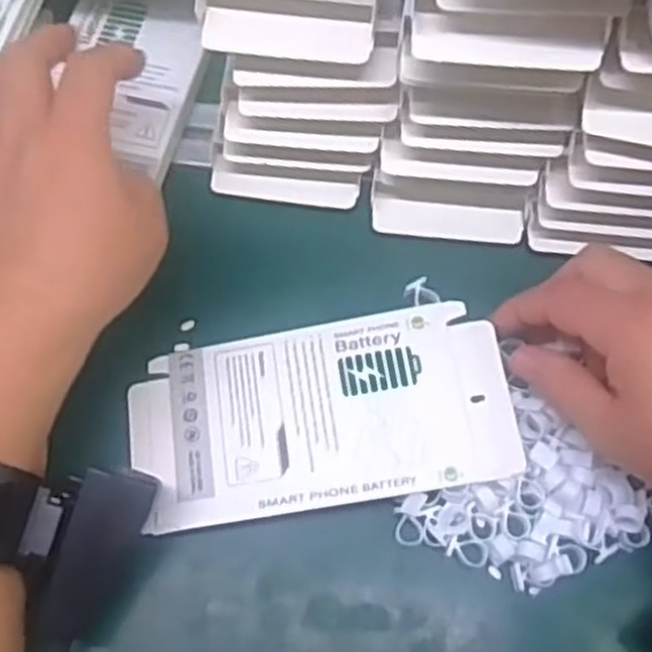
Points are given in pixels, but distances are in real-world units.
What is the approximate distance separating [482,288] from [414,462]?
9.8 cm

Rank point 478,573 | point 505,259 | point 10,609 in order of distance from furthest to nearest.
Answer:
point 505,259, point 478,573, point 10,609

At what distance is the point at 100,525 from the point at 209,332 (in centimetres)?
11.3

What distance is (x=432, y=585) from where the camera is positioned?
0.339 meters

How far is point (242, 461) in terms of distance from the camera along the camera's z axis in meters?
0.349

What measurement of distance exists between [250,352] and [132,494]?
0.093 meters

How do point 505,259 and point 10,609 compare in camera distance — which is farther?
point 505,259

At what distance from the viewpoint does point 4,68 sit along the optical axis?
344 mm

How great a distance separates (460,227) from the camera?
1.337 ft

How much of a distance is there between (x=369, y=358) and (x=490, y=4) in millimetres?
152

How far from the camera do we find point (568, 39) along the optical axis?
329mm

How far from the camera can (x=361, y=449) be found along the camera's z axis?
34.7 cm

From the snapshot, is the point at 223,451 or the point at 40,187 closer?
the point at 40,187

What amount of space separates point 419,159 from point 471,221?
4.2 centimetres

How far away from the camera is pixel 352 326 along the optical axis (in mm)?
376

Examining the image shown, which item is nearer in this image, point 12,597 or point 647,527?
point 12,597

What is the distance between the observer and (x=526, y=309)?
0.351m

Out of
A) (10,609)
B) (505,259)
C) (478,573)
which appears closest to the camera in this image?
(10,609)

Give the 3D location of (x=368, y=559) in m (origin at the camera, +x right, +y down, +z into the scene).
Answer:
(0.019, 0.104, 0.341)

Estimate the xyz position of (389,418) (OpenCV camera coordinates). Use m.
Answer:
(0.028, 0.042, 0.353)

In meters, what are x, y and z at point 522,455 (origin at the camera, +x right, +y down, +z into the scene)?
(0.086, 0.057, 0.341)

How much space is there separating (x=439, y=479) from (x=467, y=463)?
0.014 metres

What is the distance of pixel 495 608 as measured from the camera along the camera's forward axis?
1.106ft
